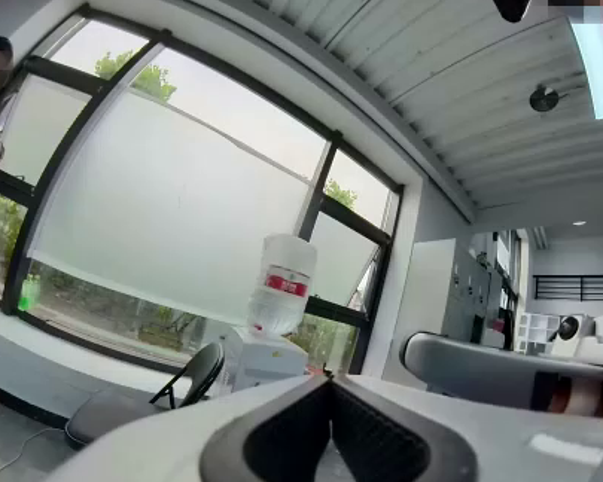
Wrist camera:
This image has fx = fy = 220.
- the surface at (253, 171) depth estimate (metres): 1.6
- the surface at (425, 206) depth estimate (metres): 2.0
- the surface at (375, 317) depth estimate (metres): 1.8
- the surface at (171, 326) depth estimate (metres): 1.3
- the surface at (200, 296) depth estimate (metres): 1.3
- the surface at (402, 249) depth estimate (metres): 1.9
- the surface at (265, 332) distance from lens (metres): 0.9
